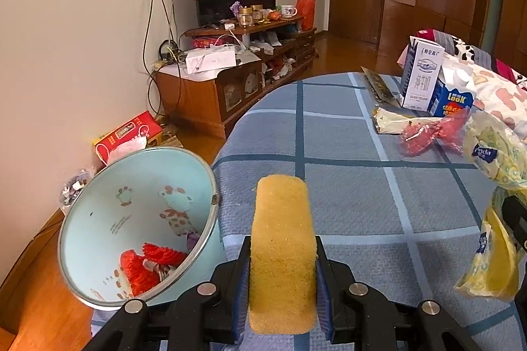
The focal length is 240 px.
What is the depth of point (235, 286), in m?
0.08
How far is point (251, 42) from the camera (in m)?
1.29
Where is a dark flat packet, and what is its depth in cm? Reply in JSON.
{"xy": [378, 86], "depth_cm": 39.7}
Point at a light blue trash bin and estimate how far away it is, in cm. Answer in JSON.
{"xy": [139, 224], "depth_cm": 34.7}
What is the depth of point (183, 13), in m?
1.15
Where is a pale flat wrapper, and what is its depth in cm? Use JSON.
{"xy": [392, 122], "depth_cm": 32.3}
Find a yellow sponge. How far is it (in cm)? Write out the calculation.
Position in the image: (282, 248)
Endpoints: (250, 254), (316, 254)
Size in the image = 316 - 250 = 66 px
Actual size ~ 2.8 cm
Depth = focal length * actual size / size in the image = 240 * 2.8 / 66 = 10.2 cm
